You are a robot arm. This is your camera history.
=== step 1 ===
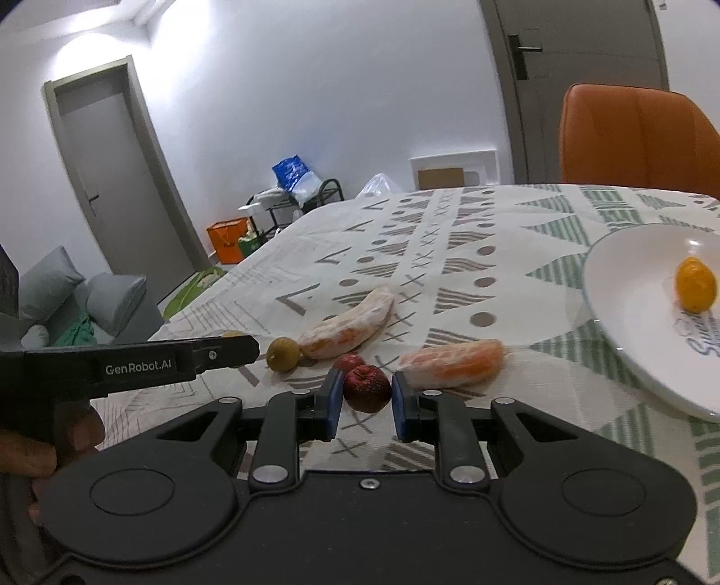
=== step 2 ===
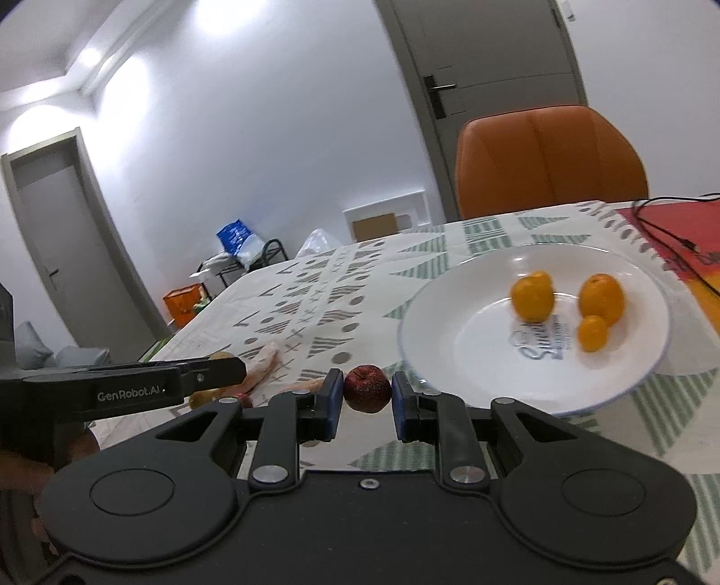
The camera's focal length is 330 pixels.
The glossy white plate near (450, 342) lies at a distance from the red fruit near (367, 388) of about 15cm.
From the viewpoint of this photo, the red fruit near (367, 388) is 12cm away.
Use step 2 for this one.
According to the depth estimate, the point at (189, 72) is 151cm from the camera.
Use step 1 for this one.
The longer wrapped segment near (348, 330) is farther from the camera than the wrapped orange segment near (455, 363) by 5cm.
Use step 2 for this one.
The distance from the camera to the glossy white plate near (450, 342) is 26cm.
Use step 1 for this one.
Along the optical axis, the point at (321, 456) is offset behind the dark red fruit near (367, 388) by 5cm.
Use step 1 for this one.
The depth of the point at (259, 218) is 213cm.
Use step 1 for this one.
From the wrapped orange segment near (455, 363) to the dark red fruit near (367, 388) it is 8cm.
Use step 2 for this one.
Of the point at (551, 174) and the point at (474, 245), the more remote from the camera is the point at (551, 174).
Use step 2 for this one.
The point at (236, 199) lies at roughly 192cm from the camera.
